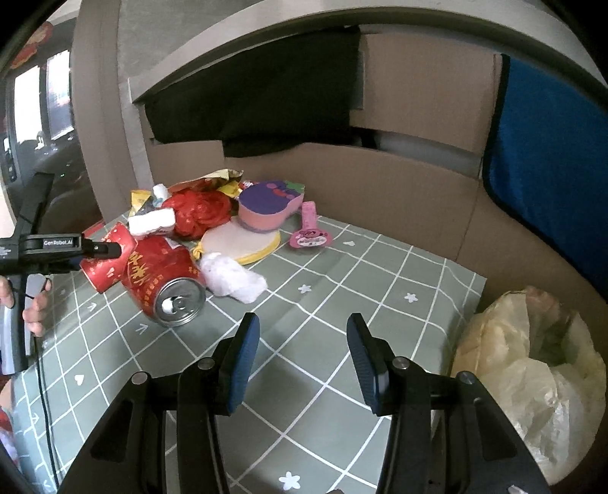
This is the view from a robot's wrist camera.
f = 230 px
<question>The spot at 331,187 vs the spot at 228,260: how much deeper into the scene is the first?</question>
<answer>9.6 cm</answer>
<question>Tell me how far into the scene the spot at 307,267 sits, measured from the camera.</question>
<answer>25.9 cm</answer>
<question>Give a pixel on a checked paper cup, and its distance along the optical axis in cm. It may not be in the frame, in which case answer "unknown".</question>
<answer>unknown</answer>
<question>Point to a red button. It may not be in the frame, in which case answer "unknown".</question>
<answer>unknown</answer>
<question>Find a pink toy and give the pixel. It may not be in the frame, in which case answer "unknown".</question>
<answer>310,232</answer>
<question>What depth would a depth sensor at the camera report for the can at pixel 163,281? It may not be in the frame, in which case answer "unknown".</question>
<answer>16.8 cm</answer>
